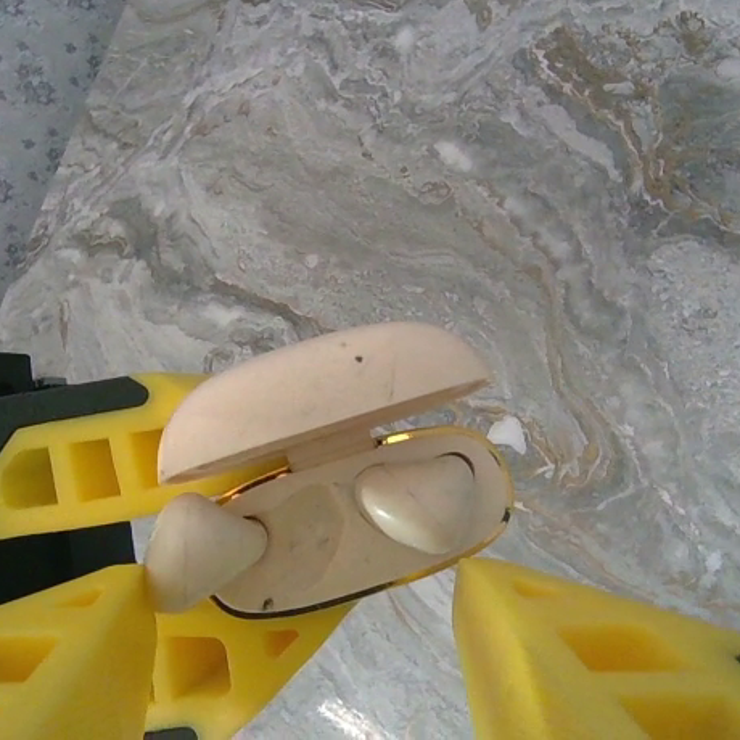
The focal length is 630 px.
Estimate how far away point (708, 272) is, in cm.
30.1
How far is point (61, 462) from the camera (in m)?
0.109
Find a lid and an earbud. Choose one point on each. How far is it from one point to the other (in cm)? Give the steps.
Lid: at (316, 394), depth ≈ 8.7 cm
Earbud: at (195, 547), depth ≈ 8.7 cm
Gap across the image ≈ 2.7 cm
Depth gap = 8.7 − 8.7 = 0.0 cm
Distance = √(gap across the image² + depth gap²) = √(2.7² + 0.0²) = 2.7 cm
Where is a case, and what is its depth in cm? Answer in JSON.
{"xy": [332, 587], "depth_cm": 9.7}
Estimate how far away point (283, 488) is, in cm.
9.6
